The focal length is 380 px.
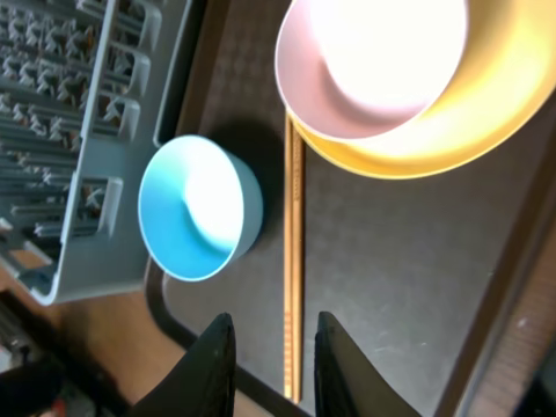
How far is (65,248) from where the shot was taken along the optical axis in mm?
320

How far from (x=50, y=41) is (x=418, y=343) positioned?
0.541 metres

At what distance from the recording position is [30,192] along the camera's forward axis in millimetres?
456

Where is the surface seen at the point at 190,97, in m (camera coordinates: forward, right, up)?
(0.357, -0.084, 0.106)

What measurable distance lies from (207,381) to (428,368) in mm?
245

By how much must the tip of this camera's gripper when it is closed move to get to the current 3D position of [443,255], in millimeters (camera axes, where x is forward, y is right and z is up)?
(160, 113, 3)

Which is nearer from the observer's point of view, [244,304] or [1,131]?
[244,304]

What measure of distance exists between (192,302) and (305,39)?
261 mm

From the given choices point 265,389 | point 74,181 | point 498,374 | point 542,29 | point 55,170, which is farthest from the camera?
point 55,170

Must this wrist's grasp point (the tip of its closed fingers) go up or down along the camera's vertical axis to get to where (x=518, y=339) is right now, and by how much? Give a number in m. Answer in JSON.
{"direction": "down", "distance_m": 0.047}

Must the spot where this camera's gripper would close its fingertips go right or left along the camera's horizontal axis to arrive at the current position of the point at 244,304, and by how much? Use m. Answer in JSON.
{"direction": "left", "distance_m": 0.028}

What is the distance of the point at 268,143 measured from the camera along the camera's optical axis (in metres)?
0.323

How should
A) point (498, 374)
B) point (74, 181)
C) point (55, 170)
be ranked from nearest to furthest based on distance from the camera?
point (498, 374), point (74, 181), point (55, 170)

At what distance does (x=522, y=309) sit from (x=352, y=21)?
224 mm

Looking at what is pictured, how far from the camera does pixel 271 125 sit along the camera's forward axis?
320 mm

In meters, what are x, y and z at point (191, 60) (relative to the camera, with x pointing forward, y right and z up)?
(0.350, -0.081, 0.139)

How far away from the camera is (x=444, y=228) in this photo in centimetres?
25.4

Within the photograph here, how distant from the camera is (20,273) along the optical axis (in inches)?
14.42

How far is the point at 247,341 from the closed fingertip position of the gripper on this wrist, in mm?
261

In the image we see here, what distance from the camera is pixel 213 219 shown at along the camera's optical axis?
35.4 centimetres

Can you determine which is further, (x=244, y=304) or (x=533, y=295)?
(x=244, y=304)

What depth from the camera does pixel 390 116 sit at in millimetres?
262

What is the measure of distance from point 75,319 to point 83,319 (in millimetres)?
20

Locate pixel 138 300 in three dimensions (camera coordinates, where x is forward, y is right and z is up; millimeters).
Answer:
(416, -156, -103)

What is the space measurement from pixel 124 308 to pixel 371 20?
38.5 cm

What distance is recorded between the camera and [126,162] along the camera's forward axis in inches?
13.25

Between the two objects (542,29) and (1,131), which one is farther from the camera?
(1,131)
